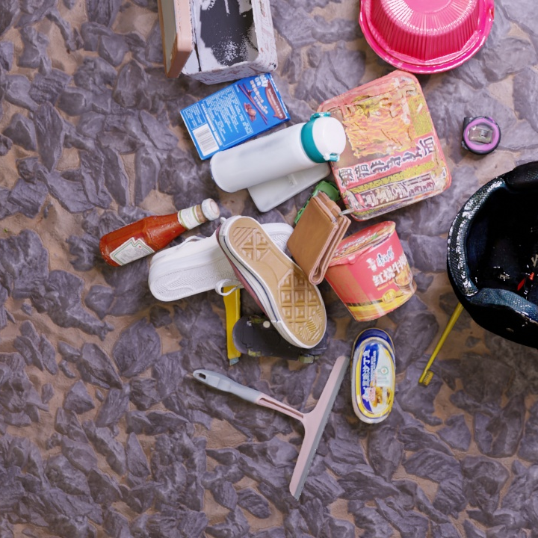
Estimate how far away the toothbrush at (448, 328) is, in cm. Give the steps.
Edge pixels: (460, 303), (422, 385)
Real size across the line of sight: about 14.5 cm
Size in pixels = sqrt((460 - 422)^2 + (385 - 303)^2) = 90 px
Focal length: about 690 px
Distance from the camera = focal length * real size / size in pixels = 690 * 14.5 / 90 = 111.2 cm
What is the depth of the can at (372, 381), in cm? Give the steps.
Edge pixels: (373, 328), (372, 423)
Real size across the line of sight: about 15.4 cm
Size in pixels = sqrt((373 - 372)^2 + (423 - 328)^2) = 95 px
Distance from the camera = focal length * real size / size in pixels = 690 * 15.4 / 95 = 111.9 cm
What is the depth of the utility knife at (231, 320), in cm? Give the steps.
Edge pixels: (232, 289), (232, 365)
Real size across the line of sight: about 12.7 cm
Size in pixels = 365 - 289 = 76 px
Distance from the camera = focal length * real size / size in pixels = 690 * 12.7 / 76 = 115.3 cm
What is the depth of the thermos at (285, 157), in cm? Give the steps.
Edge pixels: (210, 171), (344, 130)
Real size across the line of sight: about 20.7 cm
Size in pixels = sqrt((344 - 210)^2 + (171 - 130)^2) = 140 px
Distance from the camera = focal length * real size / size in pixels = 690 * 20.7 / 140 = 102.0 cm
